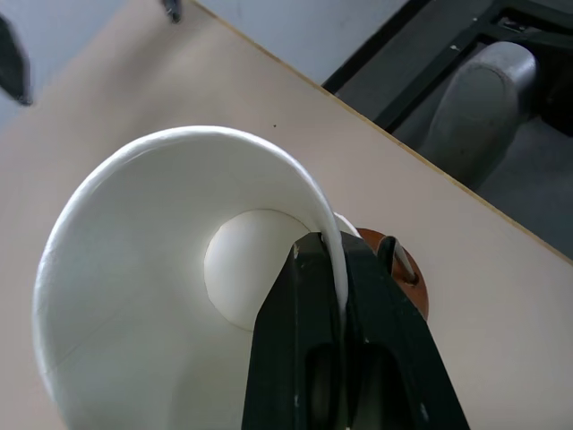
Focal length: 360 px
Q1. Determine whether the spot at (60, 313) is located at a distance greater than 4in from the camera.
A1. no

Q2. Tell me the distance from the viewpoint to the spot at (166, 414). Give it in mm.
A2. 87mm

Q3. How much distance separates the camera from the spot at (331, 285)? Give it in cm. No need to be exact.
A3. 7cm

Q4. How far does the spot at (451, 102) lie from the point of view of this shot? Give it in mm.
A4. 411mm

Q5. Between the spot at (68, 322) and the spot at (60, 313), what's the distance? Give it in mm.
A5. 3mm

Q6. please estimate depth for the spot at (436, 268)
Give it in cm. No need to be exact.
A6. 24cm

